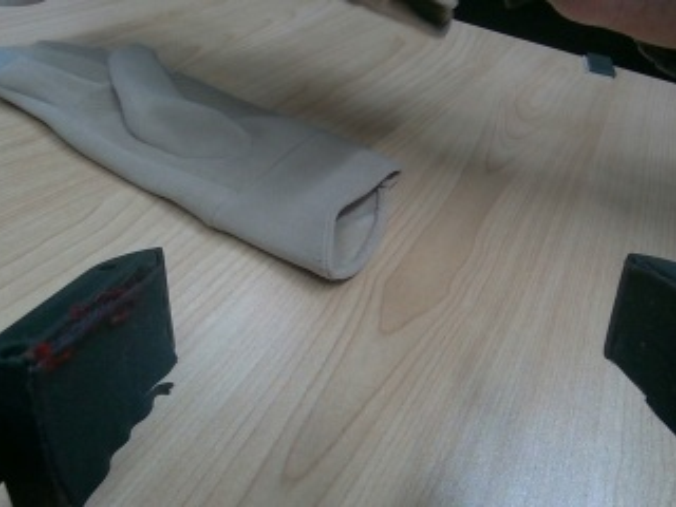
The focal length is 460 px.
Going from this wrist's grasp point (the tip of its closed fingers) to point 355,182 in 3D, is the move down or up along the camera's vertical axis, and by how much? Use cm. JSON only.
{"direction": "up", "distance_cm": 3.8}

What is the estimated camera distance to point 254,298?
16.4 cm

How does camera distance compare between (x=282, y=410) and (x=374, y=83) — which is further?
(x=374, y=83)

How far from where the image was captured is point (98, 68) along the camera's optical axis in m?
0.241

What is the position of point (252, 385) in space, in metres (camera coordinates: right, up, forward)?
(-0.026, -0.040, 0.139)

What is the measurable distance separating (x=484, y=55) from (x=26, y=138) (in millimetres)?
328

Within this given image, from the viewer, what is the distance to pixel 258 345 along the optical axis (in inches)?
5.90

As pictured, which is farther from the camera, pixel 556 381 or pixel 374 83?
pixel 374 83

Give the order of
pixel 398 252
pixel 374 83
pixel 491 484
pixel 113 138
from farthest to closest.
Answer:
pixel 374 83, pixel 113 138, pixel 398 252, pixel 491 484

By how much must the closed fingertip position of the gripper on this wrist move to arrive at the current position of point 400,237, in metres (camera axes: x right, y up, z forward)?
(0.015, 0.013, 0.085)

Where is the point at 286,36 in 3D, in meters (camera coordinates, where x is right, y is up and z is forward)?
(-0.040, 0.169, 0.355)

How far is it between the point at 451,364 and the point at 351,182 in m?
0.093

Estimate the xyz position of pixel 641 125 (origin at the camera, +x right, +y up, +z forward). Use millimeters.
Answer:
(208, 88, 308)

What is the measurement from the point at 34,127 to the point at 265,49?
166 millimetres

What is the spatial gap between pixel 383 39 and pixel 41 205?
11.46 inches

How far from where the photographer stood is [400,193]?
221mm

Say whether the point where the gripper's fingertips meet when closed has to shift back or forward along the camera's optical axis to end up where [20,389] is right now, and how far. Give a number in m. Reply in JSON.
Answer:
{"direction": "back", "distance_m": 0.055}

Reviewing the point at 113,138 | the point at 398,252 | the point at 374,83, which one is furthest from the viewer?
the point at 374,83

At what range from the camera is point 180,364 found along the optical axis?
5.58 inches

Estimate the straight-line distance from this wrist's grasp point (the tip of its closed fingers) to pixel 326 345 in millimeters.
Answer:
50

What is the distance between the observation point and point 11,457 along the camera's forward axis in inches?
2.40

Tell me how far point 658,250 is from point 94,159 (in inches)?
10.47

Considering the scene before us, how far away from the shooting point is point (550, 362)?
0.516ft

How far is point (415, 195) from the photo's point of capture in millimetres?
221

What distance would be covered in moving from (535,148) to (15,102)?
0.929ft

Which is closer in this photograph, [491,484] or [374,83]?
[491,484]

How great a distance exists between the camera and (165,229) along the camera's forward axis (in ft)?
0.607
